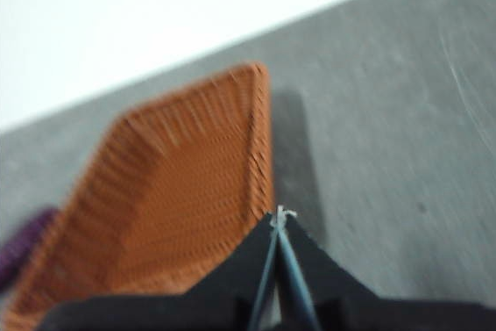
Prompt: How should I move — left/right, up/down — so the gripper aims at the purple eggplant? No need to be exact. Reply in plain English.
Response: Relative to where the gripper currently aims, the purple eggplant lies 27 centimetres to the left and 17 centimetres down.

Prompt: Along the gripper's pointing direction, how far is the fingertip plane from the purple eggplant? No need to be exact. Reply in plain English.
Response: In the gripper's forward direction, the gap from the tips to the purple eggplant measures 21 centimetres.

